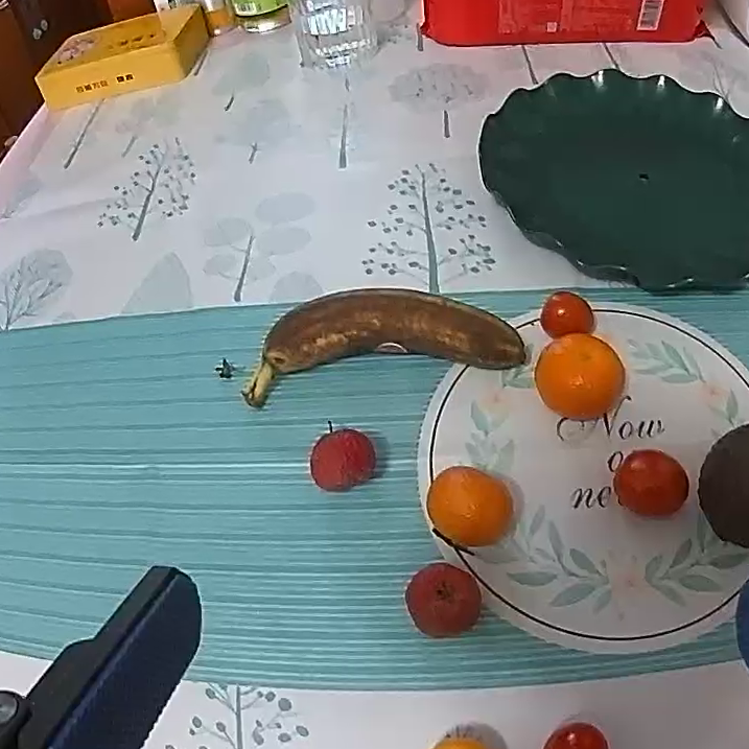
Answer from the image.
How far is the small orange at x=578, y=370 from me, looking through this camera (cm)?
about 32.1 cm
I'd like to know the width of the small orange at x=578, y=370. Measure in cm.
about 4.7 cm
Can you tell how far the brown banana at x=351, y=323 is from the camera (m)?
about 0.345 m
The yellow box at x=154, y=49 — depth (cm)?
about 52.8 cm
